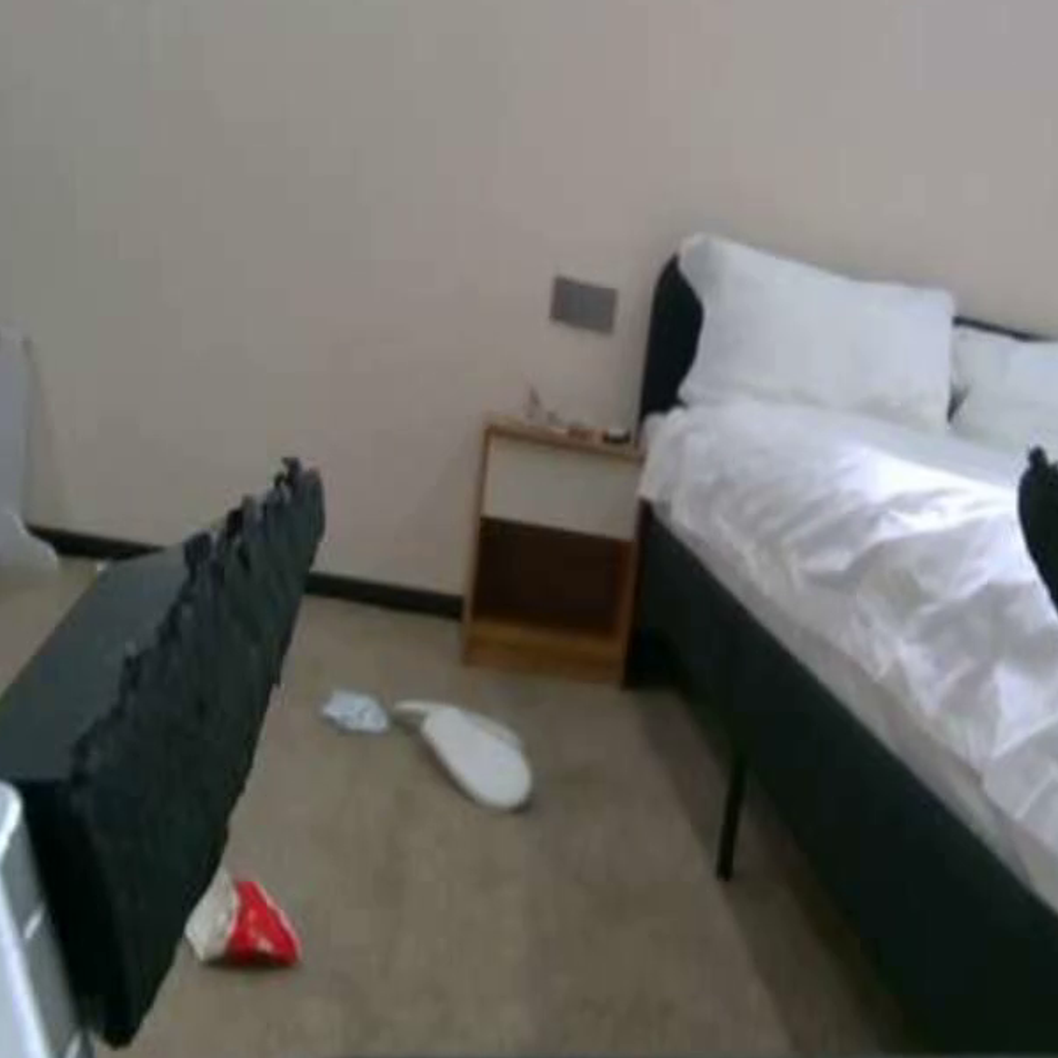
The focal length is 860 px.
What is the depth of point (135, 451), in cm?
212.9
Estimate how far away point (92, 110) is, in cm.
202.4
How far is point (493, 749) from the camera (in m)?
1.511
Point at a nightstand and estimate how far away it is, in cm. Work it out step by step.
Position in the image: (550, 594)
Endpoints: (473, 540), (637, 558)
Apparent span = √((637 − 473)² + (558 − 540)²) = 165 px
True span ≈ 39.9 cm
Depth = focal length × true span ÷ apparent span = 860 × 39.9 ÷ 165 = 208.0 cm
